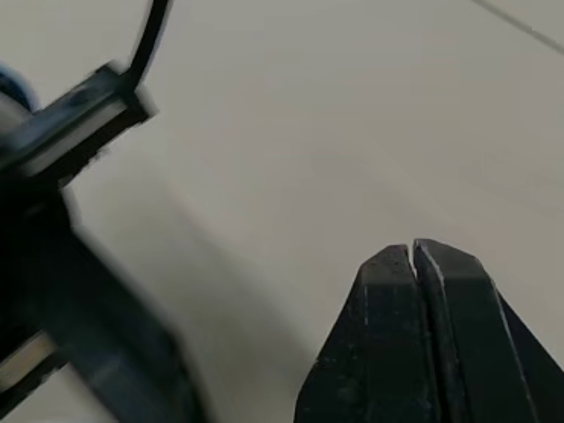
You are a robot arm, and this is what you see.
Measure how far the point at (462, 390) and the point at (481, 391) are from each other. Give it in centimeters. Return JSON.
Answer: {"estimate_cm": 0.2}
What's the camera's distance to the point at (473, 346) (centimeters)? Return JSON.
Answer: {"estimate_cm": 6.4}
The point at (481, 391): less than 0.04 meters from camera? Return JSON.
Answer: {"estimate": false}
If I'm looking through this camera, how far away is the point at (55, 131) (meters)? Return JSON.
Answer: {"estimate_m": 0.128}
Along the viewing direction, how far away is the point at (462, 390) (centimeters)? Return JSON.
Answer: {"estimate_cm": 6.0}
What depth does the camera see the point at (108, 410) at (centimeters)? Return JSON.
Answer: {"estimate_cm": 10.0}
